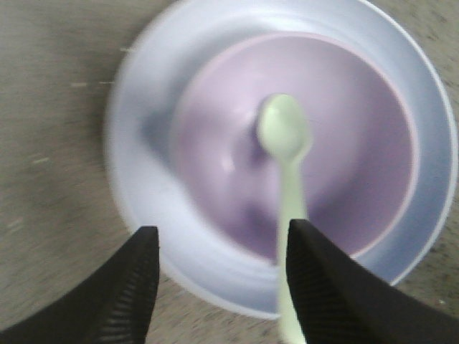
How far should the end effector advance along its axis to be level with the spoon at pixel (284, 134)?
Approximately 12.9 centimetres.
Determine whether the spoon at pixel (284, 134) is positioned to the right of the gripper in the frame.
Yes.
